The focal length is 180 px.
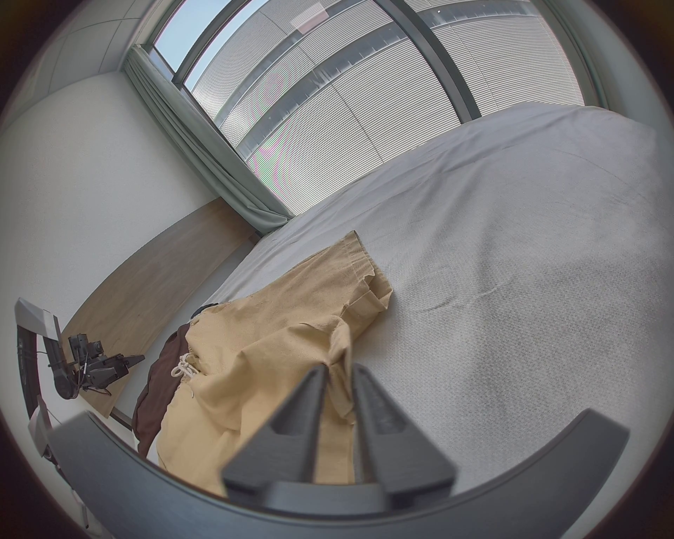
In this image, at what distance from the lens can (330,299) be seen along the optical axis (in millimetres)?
210

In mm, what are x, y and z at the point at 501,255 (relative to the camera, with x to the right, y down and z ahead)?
(134, -11, 115)

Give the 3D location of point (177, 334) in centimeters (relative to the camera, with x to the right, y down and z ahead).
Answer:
(-50.3, 20.6, 44.6)

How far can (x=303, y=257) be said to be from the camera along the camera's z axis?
1.350 ft

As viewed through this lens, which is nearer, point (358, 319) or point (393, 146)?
point (358, 319)

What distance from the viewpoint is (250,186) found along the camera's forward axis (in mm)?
1110

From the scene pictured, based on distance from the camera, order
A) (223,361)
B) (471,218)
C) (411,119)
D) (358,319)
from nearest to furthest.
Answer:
(358,319) < (471,218) < (223,361) < (411,119)

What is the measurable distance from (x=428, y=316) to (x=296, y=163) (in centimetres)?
124.6

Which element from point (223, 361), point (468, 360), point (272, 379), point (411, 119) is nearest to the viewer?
point (468, 360)

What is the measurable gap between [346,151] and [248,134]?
0.709 m

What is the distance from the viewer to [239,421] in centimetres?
12.0

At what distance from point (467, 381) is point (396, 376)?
0.045 metres

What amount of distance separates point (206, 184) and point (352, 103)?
1161 mm

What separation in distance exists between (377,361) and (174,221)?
53.38 inches

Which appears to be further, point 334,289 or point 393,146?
point 393,146

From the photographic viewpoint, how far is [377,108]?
80.7cm

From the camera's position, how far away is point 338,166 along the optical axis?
1.054 m

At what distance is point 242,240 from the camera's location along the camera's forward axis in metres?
1.230

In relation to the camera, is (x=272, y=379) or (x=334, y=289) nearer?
(x=272, y=379)

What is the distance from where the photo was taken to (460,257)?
14.3 centimetres

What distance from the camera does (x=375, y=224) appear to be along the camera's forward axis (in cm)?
31.4

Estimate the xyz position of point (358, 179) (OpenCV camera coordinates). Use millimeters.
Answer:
(120, -469, 886)

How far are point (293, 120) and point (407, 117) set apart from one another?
0.682m
